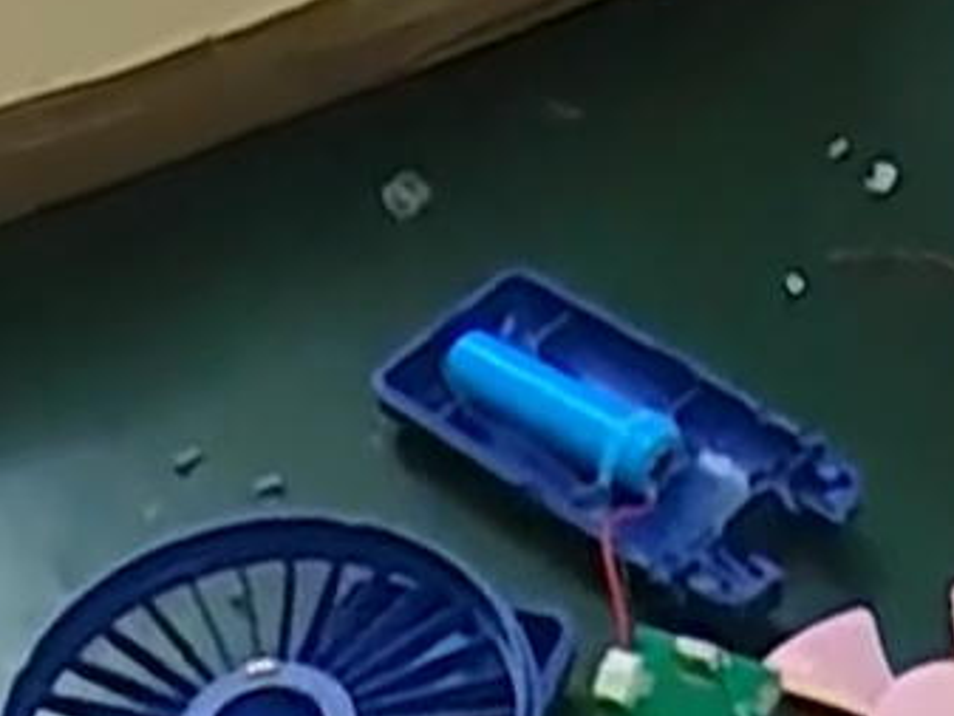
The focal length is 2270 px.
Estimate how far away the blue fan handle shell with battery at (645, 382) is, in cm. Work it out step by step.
Edge pixels: (386, 359), (778, 590)
Actual size ≈ 8.8 cm
Size in pixels = √((778 - 386)² + (590 - 359)²) = 455 px
Depth = focal length · actual size / size in pixels = 2270 · 8.8 / 455 = 43.9 cm
